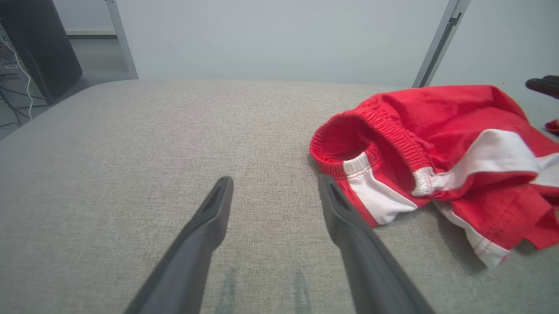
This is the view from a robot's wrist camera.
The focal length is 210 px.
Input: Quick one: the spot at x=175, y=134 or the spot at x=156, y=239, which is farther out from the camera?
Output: Looks like the spot at x=175, y=134.
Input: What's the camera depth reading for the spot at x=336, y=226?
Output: Its depth is about 81mm.
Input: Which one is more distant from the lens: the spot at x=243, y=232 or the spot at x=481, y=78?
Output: I'd go with the spot at x=481, y=78.
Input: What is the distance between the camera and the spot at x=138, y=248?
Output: It's 154mm away.
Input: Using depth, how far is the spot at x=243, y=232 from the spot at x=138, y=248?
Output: Just about 77mm.
